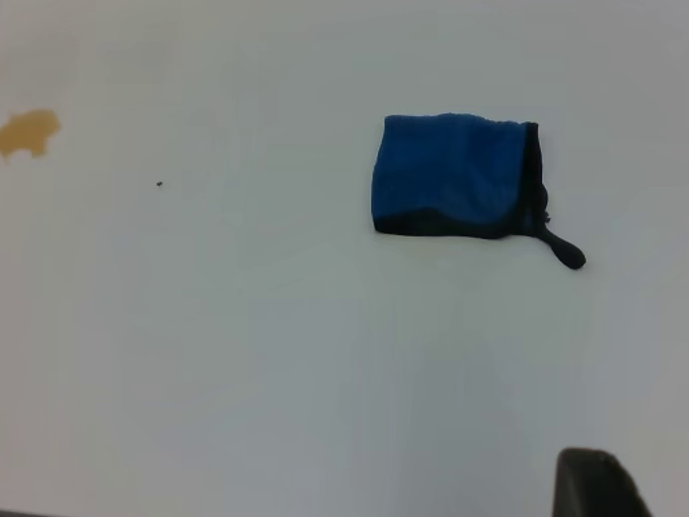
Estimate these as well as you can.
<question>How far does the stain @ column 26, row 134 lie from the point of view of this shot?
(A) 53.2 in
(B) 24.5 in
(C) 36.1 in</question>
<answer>(B)</answer>
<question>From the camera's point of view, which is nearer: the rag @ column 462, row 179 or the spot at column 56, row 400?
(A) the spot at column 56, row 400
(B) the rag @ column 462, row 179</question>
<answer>(A)</answer>
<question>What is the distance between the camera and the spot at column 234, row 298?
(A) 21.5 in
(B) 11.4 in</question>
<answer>(A)</answer>
